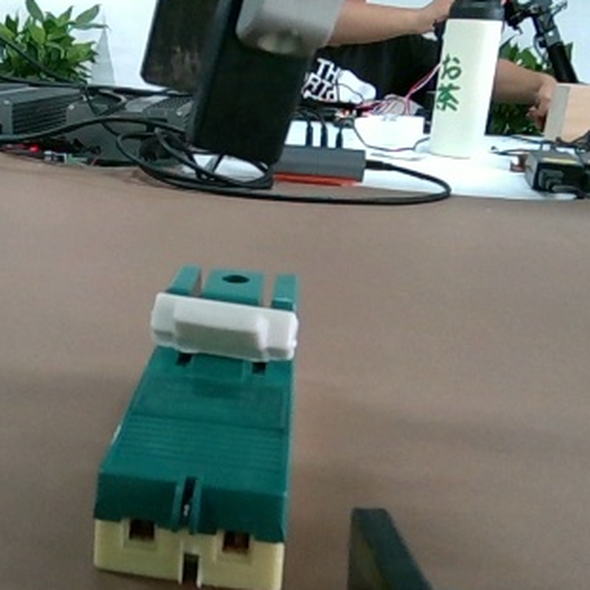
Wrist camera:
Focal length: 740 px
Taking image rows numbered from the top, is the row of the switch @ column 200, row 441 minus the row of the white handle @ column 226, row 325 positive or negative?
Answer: positive
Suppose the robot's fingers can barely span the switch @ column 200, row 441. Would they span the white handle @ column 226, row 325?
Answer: yes
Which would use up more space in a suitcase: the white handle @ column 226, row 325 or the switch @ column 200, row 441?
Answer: the switch
